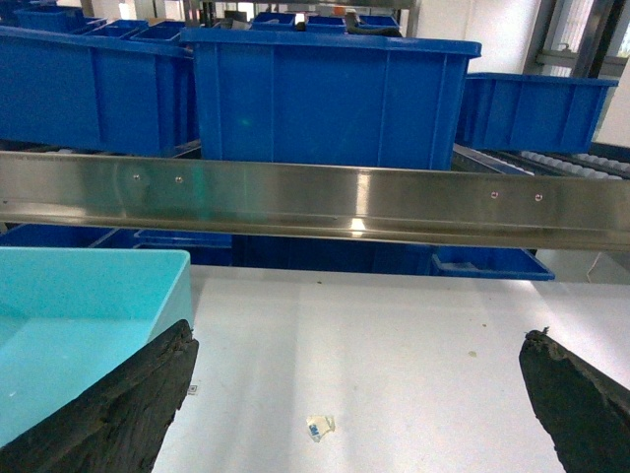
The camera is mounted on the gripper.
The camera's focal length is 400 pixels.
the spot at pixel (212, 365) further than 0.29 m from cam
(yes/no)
Yes
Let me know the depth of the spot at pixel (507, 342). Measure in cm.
51 cm
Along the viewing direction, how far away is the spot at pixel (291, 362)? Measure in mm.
462 mm
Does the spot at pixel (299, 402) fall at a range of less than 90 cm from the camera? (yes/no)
Yes
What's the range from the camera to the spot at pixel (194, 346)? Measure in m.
0.10 m
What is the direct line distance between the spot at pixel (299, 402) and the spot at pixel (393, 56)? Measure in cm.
40 cm
